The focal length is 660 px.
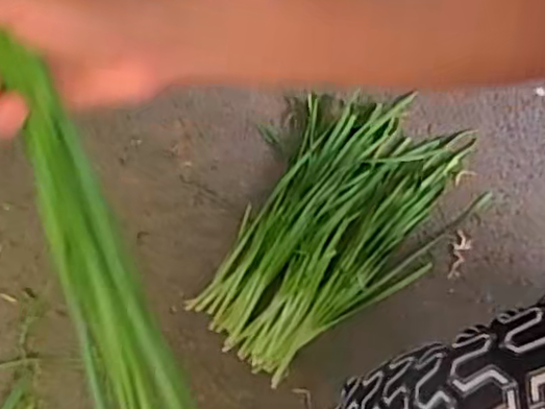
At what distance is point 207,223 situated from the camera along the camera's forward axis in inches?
32.74

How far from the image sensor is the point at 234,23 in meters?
0.304

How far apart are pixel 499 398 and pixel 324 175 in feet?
1.881

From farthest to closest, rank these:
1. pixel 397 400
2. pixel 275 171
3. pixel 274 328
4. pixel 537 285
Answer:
1. pixel 275 171
2. pixel 537 285
3. pixel 274 328
4. pixel 397 400

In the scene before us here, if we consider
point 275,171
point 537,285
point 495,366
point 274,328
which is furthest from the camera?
point 275,171

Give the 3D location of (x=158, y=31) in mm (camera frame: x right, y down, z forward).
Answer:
(-51, -77, 297)

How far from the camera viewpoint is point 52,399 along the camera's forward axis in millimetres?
705

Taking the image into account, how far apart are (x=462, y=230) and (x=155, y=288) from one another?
392 millimetres

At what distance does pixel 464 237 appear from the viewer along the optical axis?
2.772ft

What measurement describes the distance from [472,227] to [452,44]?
0.568 metres

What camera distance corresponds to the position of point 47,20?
0.280 m

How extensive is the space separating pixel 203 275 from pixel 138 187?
14.5 centimetres

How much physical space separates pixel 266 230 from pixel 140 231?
15.8 cm

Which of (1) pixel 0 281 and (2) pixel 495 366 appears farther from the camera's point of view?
(1) pixel 0 281

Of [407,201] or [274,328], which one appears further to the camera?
[407,201]

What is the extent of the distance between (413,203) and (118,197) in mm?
376

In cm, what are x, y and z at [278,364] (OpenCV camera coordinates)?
(0.7, 17.5, 72.7)

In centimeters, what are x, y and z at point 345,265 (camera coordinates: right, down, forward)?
(8.7, 7.3, 79.4)

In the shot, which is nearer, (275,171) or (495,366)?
(495,366)

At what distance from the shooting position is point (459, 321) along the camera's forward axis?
30.58 inches

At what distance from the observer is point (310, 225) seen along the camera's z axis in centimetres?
80.5

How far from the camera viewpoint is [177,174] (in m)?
0.860

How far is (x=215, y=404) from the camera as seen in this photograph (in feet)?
2.337
